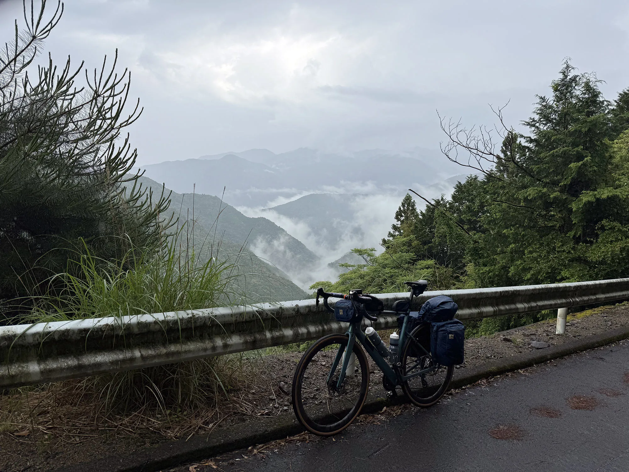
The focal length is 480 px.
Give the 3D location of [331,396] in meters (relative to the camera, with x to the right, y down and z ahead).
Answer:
(0.13, 1.17, 3.51)

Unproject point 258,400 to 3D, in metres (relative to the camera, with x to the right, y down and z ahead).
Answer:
(-0.43, 1.26, 3.70)

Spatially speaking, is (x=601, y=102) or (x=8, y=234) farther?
(x=601, y=102)

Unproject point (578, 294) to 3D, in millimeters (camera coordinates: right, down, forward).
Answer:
(3691, 811, 6727)

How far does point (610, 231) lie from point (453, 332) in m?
15.4

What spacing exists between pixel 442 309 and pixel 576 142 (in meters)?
17.9

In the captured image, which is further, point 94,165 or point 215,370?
point 94,165

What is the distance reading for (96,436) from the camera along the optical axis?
2.97 metres

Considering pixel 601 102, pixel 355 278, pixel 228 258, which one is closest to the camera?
pixel 228 258

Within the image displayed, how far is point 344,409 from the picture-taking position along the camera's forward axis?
11.6 feet

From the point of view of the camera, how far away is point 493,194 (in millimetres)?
24719

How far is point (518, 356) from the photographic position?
5.31m

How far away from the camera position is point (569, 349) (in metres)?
5.65

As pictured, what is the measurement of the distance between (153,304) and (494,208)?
20.8 metres

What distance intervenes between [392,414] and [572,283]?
4.08 meters

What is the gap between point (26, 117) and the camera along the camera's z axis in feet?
23.6

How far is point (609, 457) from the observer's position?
3.12 metres

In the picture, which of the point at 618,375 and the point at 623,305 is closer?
the point at 618,375

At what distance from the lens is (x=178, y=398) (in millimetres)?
3301

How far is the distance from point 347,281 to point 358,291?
79.1ft

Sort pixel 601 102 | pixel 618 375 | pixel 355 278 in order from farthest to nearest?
pixel 355 278 → pixel 601 102 → pixel 618 375

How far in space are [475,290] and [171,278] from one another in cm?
335

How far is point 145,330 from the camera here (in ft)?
9.58
